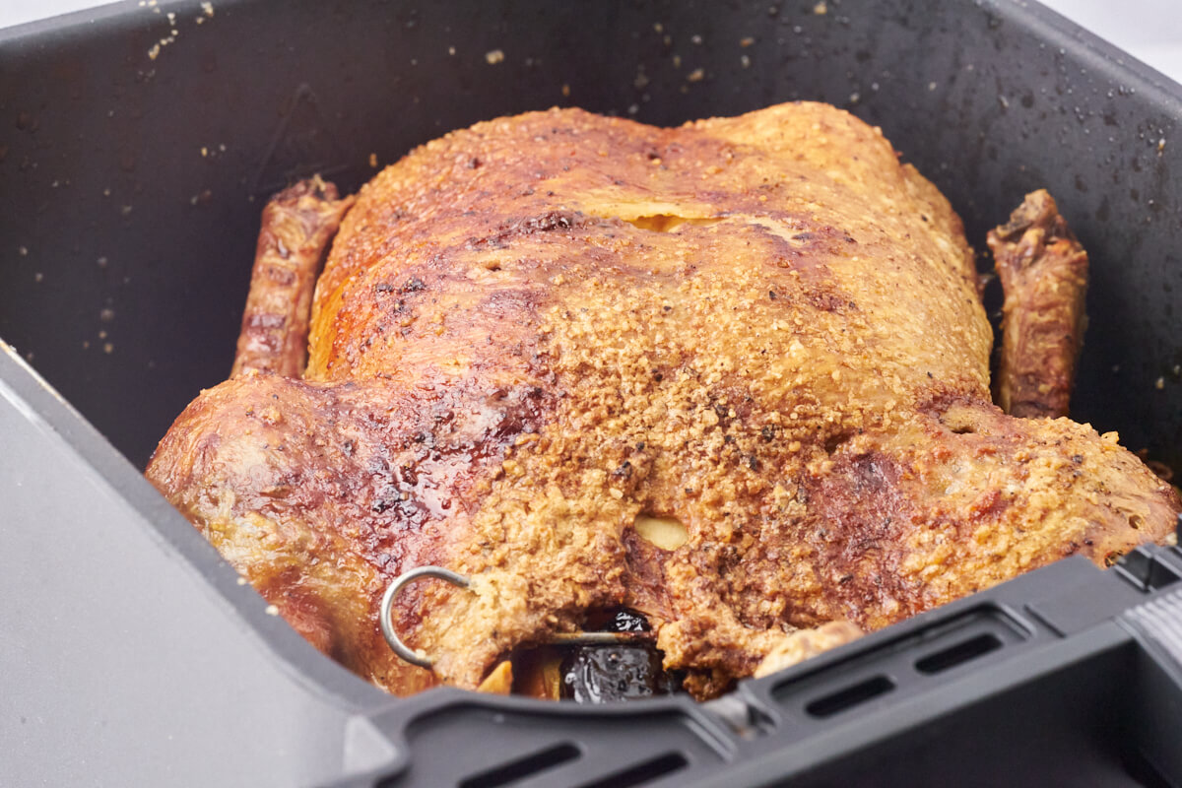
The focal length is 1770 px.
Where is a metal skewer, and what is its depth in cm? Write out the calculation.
Pixel: (463, 582)
Opposite edges: (380, 609), (650, 639)
Size in pixels = sqrt((650 - 380)^2 + (639 - 609)^2) = 272 px
Real size: about 6.9 cm
Depth = focal length * real size / size in pixels = 1770 * 6.9 / 272 = 44.9 cm
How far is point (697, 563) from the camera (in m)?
0.476
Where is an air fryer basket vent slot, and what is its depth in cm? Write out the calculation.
Pixel: (850, 697)
Opposite edges: (808, 711), (893, 682)
Size in pixels = sqrt((893 - 808)^2 + (711 - 682)^2) = 90 px
Real size: about 1.9 cm
Depth = focal length * real size / size in pixels = 1770 * 1.9 / 90 = 37.4 cm
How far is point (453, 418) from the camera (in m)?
0.487
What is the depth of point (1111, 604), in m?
0.379
